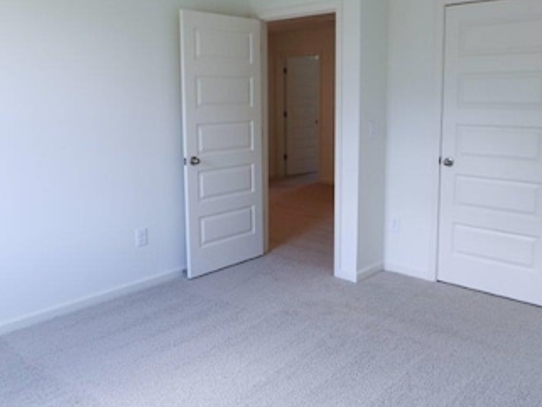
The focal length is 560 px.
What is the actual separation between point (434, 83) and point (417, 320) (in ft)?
5.35

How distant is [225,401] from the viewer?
257 cm

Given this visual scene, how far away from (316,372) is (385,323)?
2.45 feet

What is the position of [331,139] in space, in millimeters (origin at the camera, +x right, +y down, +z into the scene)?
(947, -1004, 8589)

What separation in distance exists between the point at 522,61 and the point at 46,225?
124 inches

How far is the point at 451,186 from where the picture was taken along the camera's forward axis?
12.8ft

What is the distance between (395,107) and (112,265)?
2.33 meters

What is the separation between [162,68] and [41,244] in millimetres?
1446

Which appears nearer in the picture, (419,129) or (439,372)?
(439,372)

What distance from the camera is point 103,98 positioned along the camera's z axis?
3602 mm

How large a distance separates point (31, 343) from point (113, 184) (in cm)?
111

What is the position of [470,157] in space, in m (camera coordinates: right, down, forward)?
(1.37, -0.32, 3.79)

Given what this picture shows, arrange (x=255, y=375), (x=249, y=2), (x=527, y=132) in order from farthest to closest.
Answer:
(x=249, y=2) → (x=527, y=132) → (x=255, y=375)

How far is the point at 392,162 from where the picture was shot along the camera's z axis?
4.20m

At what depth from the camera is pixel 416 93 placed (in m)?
3.97

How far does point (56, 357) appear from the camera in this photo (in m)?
3.01

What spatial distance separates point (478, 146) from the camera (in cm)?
373

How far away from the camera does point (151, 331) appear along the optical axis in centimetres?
331

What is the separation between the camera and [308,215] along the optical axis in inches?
250

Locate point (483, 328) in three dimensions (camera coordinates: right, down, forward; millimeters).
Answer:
(1257, 735, 3299)

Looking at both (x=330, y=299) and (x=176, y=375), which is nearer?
(x=176, y=375)

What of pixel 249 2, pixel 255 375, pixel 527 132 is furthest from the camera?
pixel 249 2

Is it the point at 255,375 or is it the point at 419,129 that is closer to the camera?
the point at 255,375
